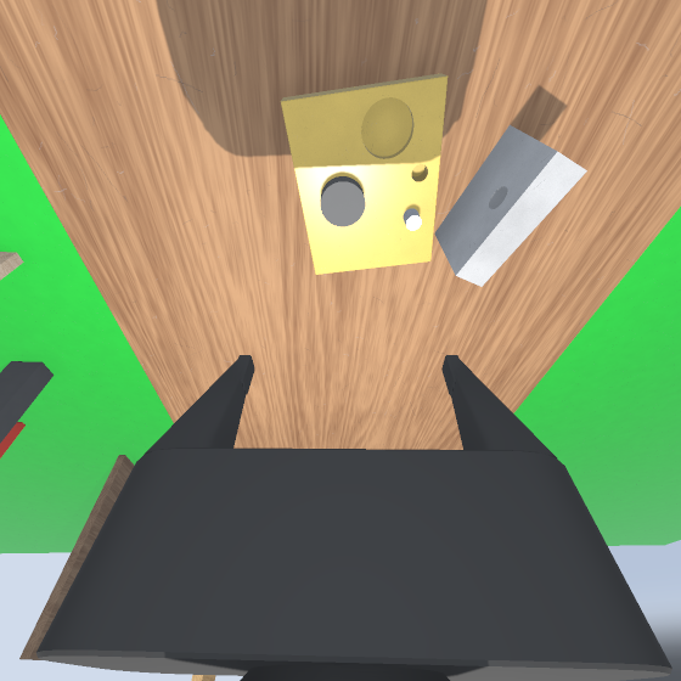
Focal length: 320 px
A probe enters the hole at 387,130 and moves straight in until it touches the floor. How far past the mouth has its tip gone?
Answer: Approximately 6 mm
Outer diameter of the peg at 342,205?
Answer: Approximately 34 mm
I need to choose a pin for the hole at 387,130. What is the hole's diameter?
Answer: Approximately 36 mm
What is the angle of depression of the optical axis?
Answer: Approximately 45 degrees
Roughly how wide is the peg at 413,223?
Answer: Approximately 12 mm
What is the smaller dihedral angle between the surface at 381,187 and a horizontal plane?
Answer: Approximately 0 degrees
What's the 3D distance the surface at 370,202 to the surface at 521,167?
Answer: Approximately 104 mm
